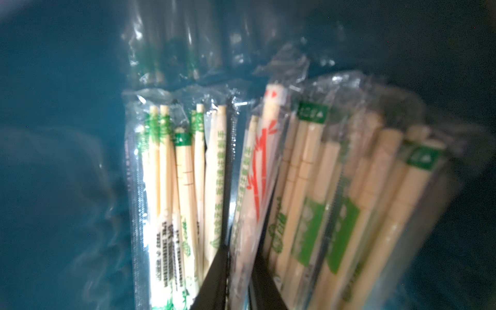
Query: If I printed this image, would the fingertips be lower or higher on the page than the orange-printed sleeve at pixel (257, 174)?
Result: The fingertips are lower in the image.
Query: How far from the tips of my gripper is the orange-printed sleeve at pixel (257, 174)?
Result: 2.0in, roughly.
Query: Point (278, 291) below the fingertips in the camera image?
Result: Yes.
